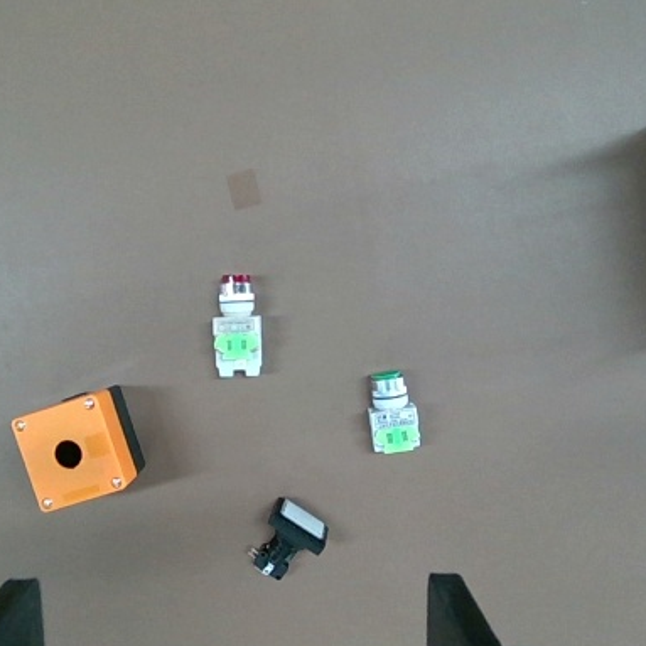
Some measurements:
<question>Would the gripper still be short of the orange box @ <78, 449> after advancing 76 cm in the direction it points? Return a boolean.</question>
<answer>False</answer>
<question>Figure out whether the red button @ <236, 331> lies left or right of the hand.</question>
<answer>left</answer>
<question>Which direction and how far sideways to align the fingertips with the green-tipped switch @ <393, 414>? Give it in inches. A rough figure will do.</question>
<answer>4 to the right</answer>
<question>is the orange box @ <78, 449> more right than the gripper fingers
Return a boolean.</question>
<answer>False</answer>
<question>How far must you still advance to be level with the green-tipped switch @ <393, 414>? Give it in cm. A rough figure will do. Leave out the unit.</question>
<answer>36</answer>
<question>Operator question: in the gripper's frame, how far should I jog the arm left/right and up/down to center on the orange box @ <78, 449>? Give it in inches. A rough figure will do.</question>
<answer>6 to the left; 2 down</answer>
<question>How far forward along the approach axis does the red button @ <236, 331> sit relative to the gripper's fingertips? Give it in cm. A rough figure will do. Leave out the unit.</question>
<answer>36</answer>
